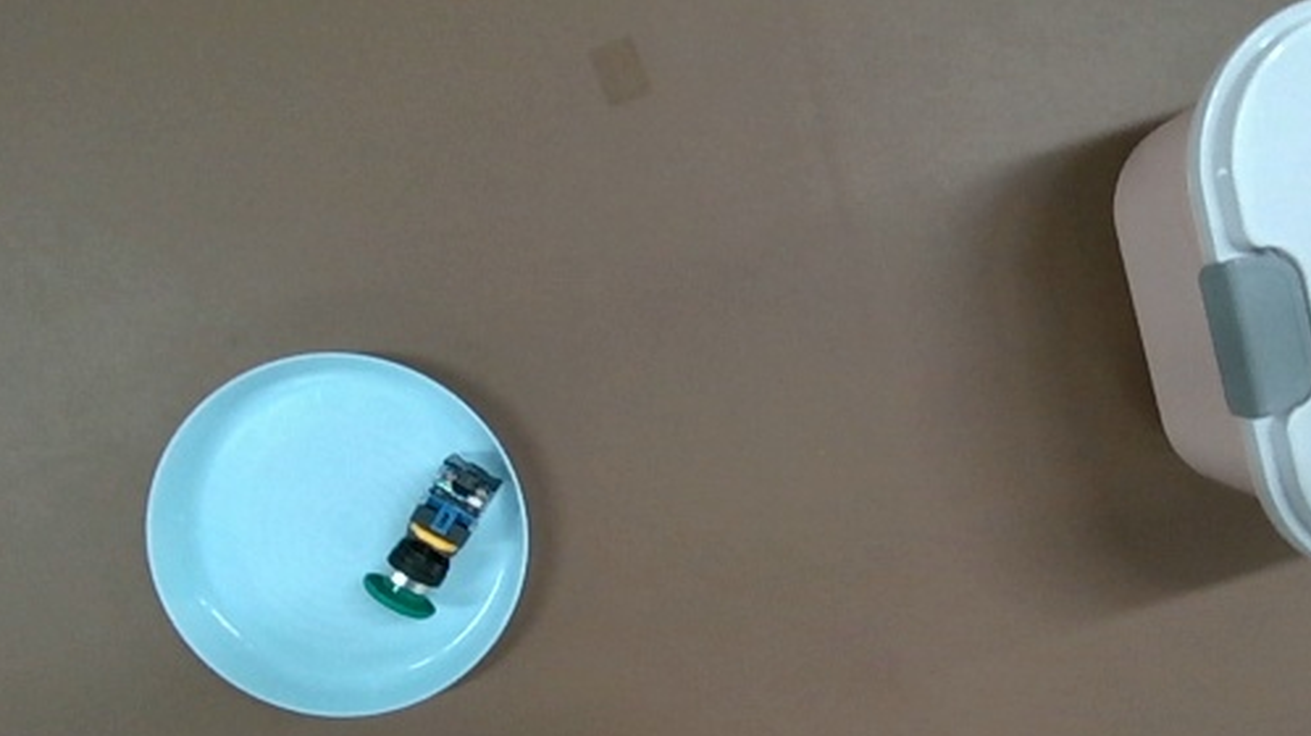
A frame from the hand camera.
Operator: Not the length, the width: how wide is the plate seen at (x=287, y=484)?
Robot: Close to 184 mm.
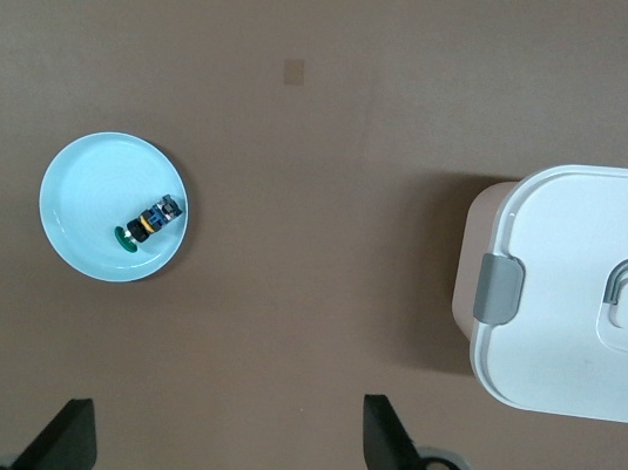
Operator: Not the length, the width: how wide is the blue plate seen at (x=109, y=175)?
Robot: Close to 182 mm.
